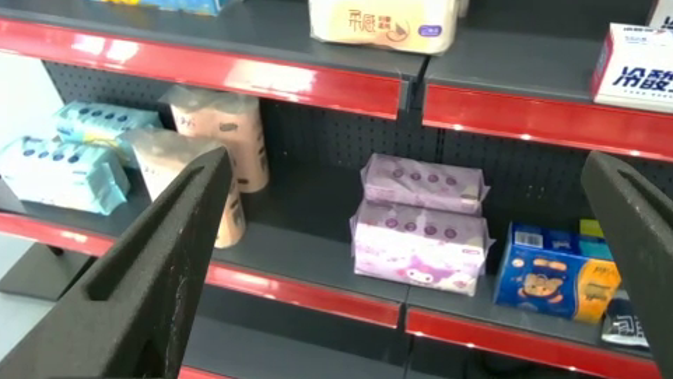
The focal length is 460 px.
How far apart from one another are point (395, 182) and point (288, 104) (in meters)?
0.277

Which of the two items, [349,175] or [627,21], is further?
[349,175]

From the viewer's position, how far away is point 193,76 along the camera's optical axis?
0.507 m

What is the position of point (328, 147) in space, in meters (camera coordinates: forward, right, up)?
(0.923, -0.015, 0.084)

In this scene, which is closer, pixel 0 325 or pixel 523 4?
pixel 523 4

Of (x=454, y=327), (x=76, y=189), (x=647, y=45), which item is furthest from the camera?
(x=76, y=189)

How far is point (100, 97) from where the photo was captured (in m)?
1.018

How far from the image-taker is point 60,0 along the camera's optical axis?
59.0cm

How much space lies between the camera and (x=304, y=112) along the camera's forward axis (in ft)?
2.918

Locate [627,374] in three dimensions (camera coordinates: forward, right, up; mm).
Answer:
(631, 424, -270)

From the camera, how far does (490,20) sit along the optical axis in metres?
0.528

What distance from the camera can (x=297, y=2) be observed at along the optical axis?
1.873 feet

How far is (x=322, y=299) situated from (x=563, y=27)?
0.512m

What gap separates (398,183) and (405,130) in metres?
0.135

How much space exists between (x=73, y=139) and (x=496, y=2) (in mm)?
792

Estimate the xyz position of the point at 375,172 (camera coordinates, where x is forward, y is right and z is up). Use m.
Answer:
(0.766, 0.067, 0.028)

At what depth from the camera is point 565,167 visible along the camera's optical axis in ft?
2.533

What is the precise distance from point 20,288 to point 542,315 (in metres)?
1.299

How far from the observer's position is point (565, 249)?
1.966 feet

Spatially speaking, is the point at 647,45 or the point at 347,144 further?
the point at 347,144

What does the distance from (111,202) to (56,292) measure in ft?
1.903

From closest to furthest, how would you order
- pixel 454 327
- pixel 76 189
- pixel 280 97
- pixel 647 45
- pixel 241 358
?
pixel 647 45, pixel 280 97, pixel 454 327, pixel 76 189, pixel 241 358

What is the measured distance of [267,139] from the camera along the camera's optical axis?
95.7 cm
